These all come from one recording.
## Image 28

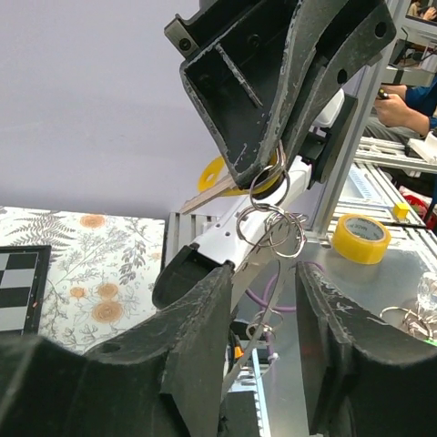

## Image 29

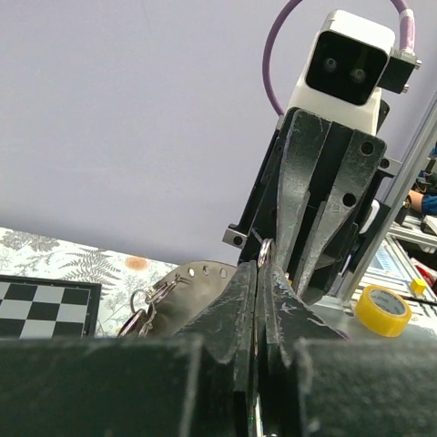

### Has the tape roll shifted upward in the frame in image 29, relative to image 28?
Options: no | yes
no

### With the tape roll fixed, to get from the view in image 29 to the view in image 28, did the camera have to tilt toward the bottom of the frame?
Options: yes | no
yes

